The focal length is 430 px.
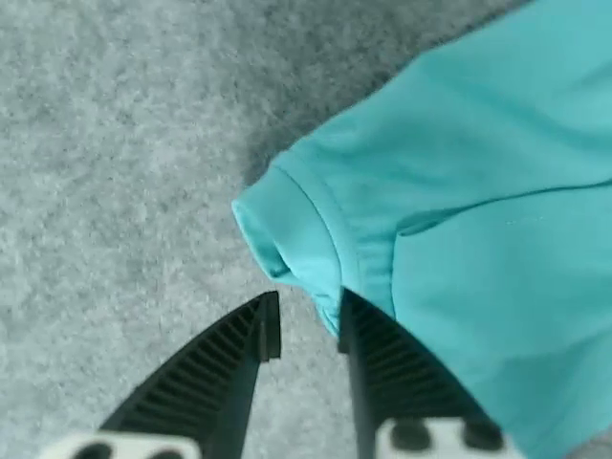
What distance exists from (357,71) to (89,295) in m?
0.155

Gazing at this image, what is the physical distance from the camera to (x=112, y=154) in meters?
0.184

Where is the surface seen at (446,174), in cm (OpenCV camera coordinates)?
(5.7, -2.2, 17.3)

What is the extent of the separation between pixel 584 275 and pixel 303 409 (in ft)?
0.462

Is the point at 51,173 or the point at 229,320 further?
the point at 51,173

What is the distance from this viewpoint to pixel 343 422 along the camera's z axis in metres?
0.216

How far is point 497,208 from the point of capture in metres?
0.175

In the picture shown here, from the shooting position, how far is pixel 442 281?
0.586 feet

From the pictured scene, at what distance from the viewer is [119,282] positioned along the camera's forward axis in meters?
0.198

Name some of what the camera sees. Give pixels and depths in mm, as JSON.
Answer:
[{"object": "shirt", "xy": [477, 191], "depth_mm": 177}]

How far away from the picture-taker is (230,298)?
200 mm

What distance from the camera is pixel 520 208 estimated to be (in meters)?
0.176

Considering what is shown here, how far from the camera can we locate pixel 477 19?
16.5cm

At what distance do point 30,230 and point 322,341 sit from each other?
142mm

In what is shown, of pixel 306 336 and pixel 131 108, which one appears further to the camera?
pixel 306 336

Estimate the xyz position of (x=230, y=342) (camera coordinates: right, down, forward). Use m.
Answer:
(-0.018, 0.028, 0.107)

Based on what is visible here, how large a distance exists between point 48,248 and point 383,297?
0.151m

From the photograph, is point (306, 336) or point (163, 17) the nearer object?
point (163, 17)
